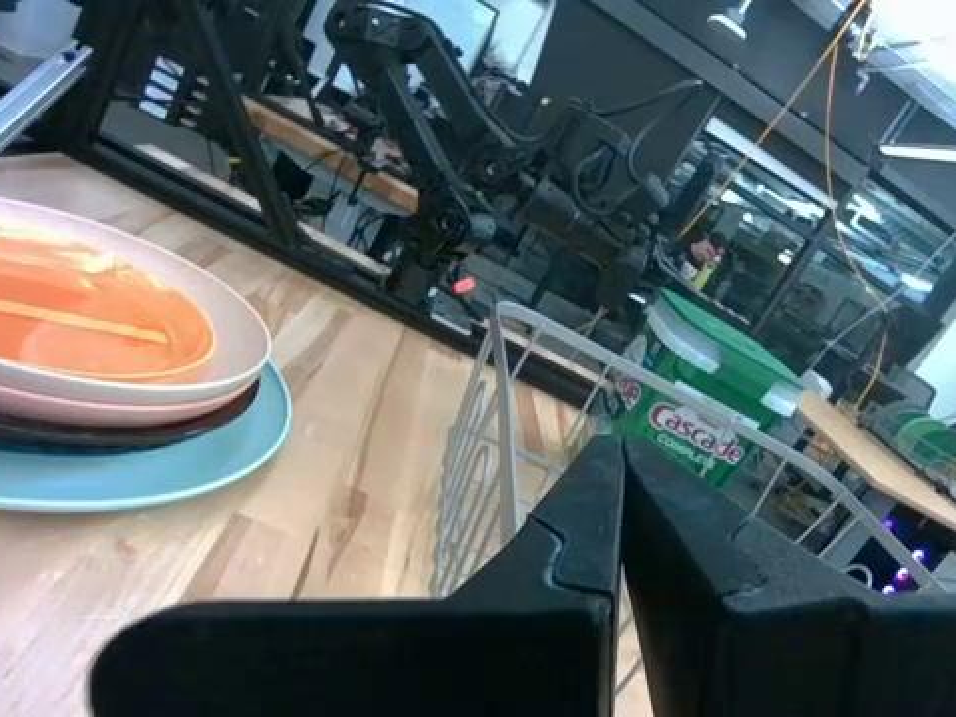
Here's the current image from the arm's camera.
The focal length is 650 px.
Fingertips to the orange plate at (68, 323): how far (cm)?
About 39.7cm.
